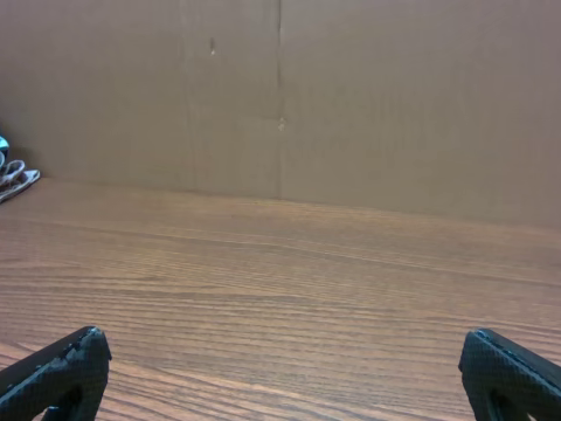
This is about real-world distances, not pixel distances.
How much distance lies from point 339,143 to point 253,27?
0.21 metres

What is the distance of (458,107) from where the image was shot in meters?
0.53

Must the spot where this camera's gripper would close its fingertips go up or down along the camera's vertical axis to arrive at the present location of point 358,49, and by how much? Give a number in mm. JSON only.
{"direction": "up", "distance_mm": 258}

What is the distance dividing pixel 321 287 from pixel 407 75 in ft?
1.05

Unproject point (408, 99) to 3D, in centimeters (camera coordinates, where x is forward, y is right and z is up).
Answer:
(54.1, 18.4, 15.9)

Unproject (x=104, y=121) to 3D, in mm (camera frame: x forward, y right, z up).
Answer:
(642, -298, 152)

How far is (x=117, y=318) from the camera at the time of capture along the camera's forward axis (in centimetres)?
37.8

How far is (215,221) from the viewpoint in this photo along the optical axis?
0.57 m

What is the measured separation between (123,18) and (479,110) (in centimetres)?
53.4

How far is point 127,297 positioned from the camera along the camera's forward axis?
1.341 ft

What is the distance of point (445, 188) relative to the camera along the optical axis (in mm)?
591

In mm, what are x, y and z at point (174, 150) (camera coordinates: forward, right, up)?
(645, -179, 102)

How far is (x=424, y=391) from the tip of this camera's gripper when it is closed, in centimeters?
26.7

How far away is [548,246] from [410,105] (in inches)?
10.93

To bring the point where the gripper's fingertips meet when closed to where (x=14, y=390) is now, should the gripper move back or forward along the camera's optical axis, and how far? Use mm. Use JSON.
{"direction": "back", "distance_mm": 31}

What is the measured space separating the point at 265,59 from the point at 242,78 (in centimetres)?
4.7

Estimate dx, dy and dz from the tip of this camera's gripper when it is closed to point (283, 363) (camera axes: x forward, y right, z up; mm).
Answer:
(237, 2, -99)

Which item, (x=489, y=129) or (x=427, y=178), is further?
(x=427, y=178)

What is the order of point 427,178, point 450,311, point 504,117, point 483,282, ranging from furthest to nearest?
point 427,178 > point 504,117 > point 483,282 > point 450,311

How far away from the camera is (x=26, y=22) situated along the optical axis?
58.5cm

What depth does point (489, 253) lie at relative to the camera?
0.51 metres

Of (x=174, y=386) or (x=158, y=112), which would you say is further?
(x=158, y=112)

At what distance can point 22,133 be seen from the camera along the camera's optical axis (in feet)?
2.25

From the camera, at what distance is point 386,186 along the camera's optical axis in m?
0.61

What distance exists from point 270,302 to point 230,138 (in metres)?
0.31

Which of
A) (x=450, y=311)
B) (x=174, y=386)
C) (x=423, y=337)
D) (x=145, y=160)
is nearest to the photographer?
(x=174, y=386)
